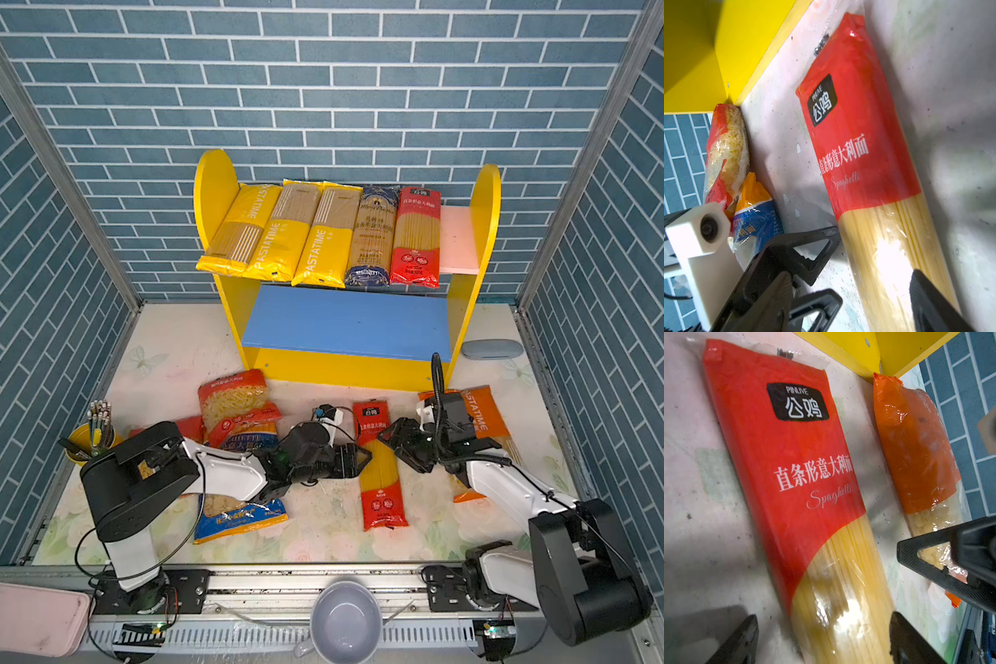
tell me up or down in the wrist image to point at the red spaghetti pack at (x=861, y=150)
a. down b. up
Answer: b
Is the target, the red spaghetti pack at (x=861, y=150), left or right of where the fingers are?
a. left b. right
Answer: b
Tell me how much farther the gripper must advance to line up with the red spaghetti pack at (x=861, y=150).
a. 15 centimetres b. 9 centimetres c. 3 centimetres d. 5 centimetres
Answer: d
